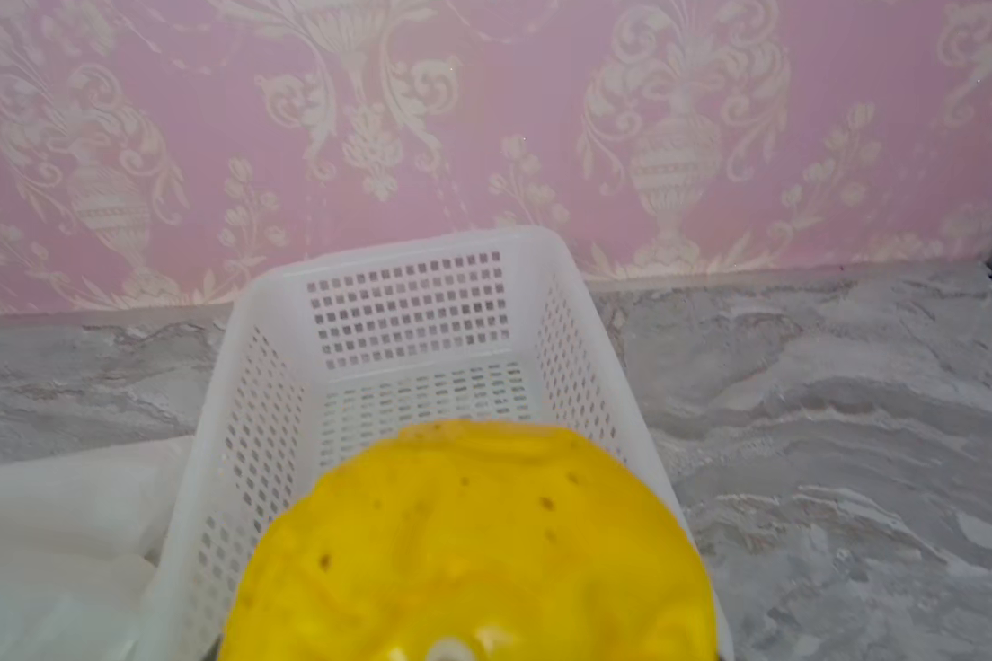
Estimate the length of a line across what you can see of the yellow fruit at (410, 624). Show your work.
Real span: about 5.3 cm
Edge pixels: (226, 624), (714, 624)
Span in pixels = 714 - 226 = 488 px
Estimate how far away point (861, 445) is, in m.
0.434
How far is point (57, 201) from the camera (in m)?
0.616
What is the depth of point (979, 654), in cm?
33.0
